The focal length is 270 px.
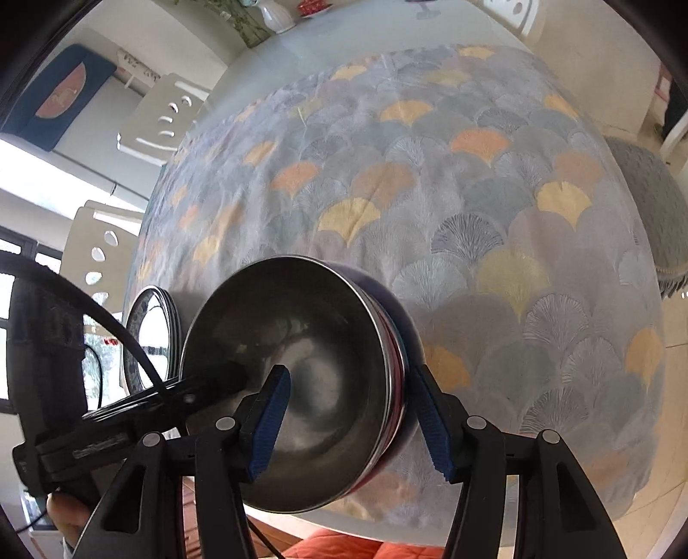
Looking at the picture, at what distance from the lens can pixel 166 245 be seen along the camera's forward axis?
0.347 meters

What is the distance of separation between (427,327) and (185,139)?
684 millimetres

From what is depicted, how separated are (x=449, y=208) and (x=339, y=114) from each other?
190mm

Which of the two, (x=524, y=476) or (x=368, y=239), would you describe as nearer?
(x=524, y=476)

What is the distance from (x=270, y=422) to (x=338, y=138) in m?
0.281

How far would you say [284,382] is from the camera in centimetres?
10.6

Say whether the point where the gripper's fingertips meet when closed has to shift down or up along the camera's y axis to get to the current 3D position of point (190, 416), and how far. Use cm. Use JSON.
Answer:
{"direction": "down", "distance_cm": 2.3}

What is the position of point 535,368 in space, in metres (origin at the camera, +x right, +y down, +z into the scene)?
(0.129, 0.043, 0.143)

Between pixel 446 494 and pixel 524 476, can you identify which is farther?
pixel 446 494

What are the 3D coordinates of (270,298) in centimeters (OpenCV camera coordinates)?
(-4.2, -0.3, 14.2)

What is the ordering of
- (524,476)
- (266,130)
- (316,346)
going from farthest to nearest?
(266,130), (316,346), (524,476)

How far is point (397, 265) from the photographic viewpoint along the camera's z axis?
0.649ft

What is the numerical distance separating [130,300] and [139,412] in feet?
1.438

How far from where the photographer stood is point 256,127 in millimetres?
322

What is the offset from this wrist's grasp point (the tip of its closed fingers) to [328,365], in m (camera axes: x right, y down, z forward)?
(-0.011, -0.003, 0.013)

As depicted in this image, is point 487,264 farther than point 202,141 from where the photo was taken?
No

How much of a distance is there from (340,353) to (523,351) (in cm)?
12.4

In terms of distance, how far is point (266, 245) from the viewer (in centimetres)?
25.4

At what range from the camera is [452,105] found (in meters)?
0.205

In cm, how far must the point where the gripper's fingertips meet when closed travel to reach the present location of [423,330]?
7.6

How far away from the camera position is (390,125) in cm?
22.8

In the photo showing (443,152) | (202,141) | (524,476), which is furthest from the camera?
(202,141)

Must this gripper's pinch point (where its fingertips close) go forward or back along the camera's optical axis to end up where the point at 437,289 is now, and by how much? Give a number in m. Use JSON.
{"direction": "forward", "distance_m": 0.053}

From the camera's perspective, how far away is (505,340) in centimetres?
15.6

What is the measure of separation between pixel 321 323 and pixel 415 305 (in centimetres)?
7.7

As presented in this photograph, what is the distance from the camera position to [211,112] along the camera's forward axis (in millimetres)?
449

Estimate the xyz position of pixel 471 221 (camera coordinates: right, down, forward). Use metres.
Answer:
(0.096, -0.064, 0.180)
